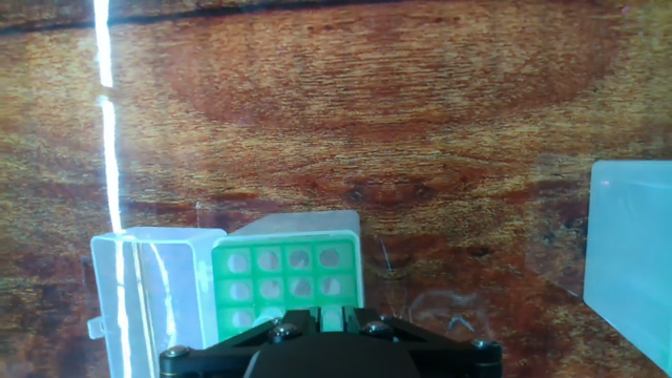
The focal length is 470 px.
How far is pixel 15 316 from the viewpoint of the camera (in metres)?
0.43

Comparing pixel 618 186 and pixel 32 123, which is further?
pixel 32 123

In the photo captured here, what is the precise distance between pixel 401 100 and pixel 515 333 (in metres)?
0.22

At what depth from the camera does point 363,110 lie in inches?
15.53

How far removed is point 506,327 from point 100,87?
1.312ft

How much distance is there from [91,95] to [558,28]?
1.277ft

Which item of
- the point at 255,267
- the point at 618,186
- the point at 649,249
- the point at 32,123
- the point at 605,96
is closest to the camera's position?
the point at 255,267

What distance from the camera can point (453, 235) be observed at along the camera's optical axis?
399 mm

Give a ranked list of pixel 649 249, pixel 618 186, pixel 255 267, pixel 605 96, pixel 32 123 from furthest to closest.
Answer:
pixel 32 123, pixel 605 96, pixel 618 186, pixel 649 249, pixel 255 267

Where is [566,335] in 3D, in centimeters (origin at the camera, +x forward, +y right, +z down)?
(40.1, 19.1, 12.7)

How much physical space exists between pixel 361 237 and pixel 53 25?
31.7 cm

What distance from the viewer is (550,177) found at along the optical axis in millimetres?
391

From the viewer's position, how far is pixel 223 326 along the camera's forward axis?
0.909 ft

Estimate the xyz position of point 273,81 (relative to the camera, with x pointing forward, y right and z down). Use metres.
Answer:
(0.396, -0.055, -0.086)

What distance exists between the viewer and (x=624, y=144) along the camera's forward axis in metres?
0.39

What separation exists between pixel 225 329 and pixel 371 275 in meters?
0.16

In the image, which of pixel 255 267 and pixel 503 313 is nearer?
pixel 255 267

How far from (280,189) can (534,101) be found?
0.22 metres

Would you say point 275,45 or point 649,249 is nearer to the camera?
point 649,249

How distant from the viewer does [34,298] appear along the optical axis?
424 millimetres

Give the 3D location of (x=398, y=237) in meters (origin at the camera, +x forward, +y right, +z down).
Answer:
(0.402, 0.050, 0.045)

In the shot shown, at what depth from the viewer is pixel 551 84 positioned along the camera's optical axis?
1.261 ft

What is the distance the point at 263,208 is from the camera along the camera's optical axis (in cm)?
40.6
